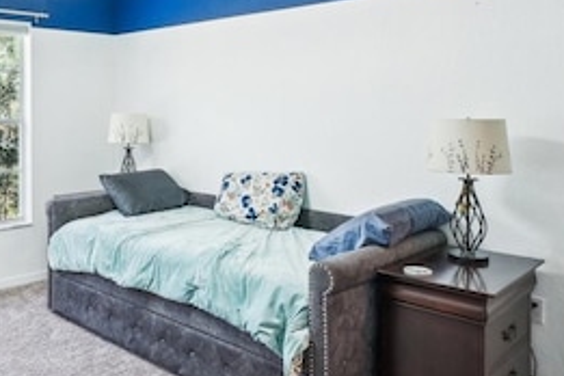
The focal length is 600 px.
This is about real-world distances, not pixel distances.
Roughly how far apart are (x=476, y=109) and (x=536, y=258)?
74 centimetres

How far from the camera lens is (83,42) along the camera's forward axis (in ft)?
15.4

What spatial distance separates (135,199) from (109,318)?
0.91 m

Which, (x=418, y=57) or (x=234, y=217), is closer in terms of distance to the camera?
(x=418, y=57)

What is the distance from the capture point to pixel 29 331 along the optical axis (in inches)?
141

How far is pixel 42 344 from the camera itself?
11.2 ft

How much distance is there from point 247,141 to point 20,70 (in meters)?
1.89

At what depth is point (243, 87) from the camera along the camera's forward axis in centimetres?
420

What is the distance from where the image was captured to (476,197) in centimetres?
325

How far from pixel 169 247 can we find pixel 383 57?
1.61 m

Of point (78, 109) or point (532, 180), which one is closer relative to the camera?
point (532, 180)

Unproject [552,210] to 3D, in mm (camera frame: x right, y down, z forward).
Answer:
(1178, 69, 3147)

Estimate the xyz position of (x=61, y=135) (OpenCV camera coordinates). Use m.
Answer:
(-1.77, -0.41, 4.61)

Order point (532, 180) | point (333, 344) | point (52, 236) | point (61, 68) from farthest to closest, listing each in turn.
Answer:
point (61, 68), point (52, 236), point (532, 180), point (333, 344)

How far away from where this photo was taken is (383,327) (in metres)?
2.88

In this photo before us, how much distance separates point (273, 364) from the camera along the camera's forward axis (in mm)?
2789

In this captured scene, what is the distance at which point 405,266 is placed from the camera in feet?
9.55

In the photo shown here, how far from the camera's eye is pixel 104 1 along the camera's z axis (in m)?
4.85

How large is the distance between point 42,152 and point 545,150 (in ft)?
11.0

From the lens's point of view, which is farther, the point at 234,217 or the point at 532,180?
the point at 234,217

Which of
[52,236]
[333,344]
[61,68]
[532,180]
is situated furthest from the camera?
[61,68]

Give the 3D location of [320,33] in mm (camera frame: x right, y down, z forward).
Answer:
(221, -964, 3772)

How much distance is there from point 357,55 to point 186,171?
1658 millimetres
